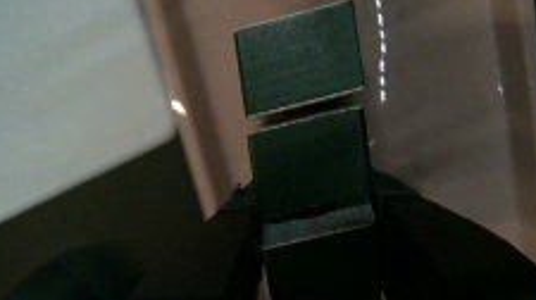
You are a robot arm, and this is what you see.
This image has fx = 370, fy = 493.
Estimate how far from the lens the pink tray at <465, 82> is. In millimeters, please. 170 millimeters.
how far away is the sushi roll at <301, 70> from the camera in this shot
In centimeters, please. 10 centimeters.
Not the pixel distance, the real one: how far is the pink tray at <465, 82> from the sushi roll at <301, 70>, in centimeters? 11 centimeters.
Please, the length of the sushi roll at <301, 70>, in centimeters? 3 centimeters.
